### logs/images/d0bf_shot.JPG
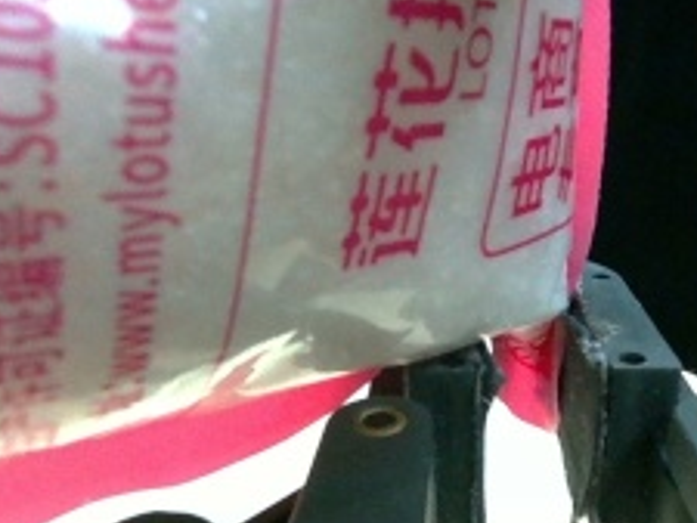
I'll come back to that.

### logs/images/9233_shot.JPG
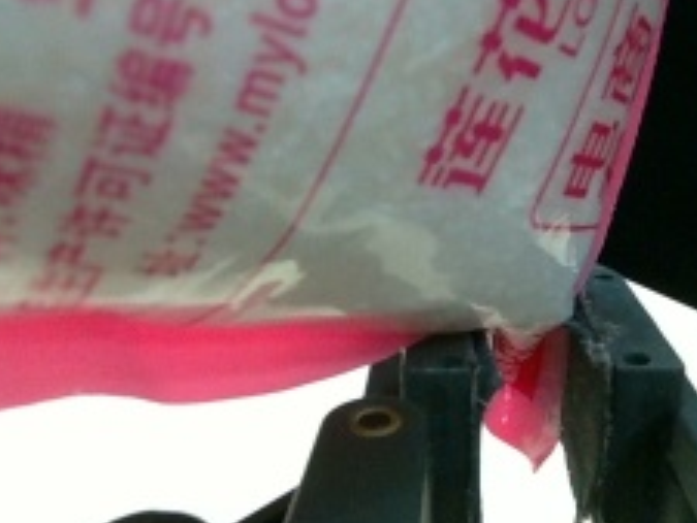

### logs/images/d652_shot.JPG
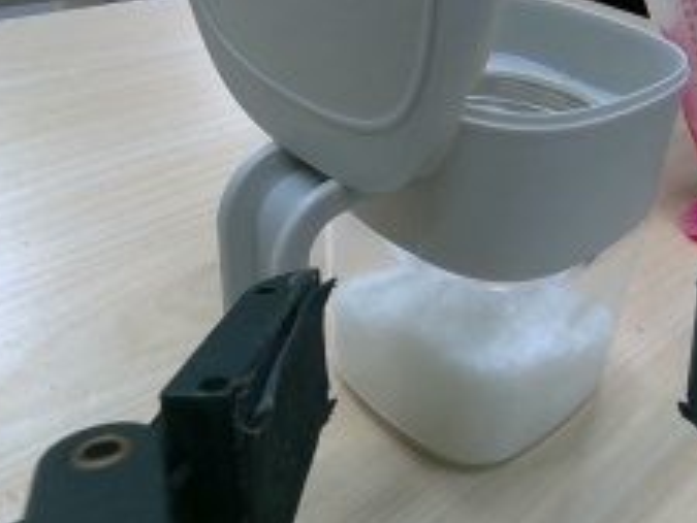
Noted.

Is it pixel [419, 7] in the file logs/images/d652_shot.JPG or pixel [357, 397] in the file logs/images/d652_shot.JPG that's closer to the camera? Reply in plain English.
Pixel [419, 7] in the file logs/images/d652_shot.JPG, by the look of it.

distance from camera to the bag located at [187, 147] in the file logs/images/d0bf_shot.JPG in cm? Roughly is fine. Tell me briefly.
5 cm.

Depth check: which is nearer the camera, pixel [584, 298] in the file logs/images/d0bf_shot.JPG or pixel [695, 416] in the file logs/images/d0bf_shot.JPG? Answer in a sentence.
Pretty sure it's pixel [695, 416] in the file logs/images/d0bf_shot.JPG.

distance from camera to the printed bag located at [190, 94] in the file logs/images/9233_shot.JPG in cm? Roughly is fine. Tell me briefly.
Roughly 5 cm.

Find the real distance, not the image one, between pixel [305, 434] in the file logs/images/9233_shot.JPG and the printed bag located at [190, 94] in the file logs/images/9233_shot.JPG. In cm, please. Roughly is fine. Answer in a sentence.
That's roughly 17 cm.

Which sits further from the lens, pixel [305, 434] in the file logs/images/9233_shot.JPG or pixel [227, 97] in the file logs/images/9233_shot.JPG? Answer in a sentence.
That's pixel [305, 434] in the file logs/images/9233_shot.JPG.

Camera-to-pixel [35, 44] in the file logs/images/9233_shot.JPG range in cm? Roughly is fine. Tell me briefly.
Roughly 5 cm.

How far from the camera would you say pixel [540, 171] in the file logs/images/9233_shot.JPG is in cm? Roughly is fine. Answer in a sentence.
That's 7 cm.

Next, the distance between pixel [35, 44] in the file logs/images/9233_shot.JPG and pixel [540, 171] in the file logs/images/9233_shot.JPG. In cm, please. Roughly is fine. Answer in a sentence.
I'd say 5 cm.

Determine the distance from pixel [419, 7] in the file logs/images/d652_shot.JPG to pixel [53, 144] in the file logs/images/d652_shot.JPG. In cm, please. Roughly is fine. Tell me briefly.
About 29 cm apart.

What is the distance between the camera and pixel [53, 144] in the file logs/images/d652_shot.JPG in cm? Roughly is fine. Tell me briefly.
Maybe 34 cm.

